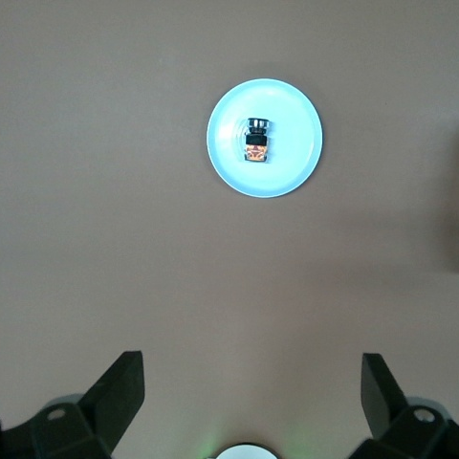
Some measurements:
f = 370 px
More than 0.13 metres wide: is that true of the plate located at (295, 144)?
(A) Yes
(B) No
A
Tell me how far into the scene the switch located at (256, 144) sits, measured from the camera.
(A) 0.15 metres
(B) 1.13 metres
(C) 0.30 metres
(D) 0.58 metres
D
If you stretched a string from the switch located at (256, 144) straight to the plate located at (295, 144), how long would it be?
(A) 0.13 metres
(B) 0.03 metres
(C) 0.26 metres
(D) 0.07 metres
D
